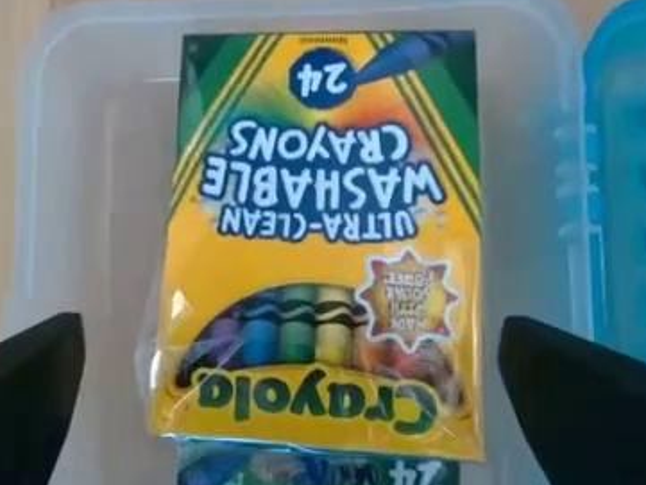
A straight line from the spot at pixel x=614, y=144 to the yellow-green crayon box seen at x=317, y=267 would be 95 mm long.
The yellow-green crayon box seen at x=317, y=267 has a depth from the camera of 124 mm.
The estimated depth of the spot at pixel x=27, y=364 from the camera is 78 mm.
The distance between the lens and the spot at pixel x=344, y=199 is 127 mm.
The z-distance from the camera to the spot at pixel x=117, y=405 is 158 mm.
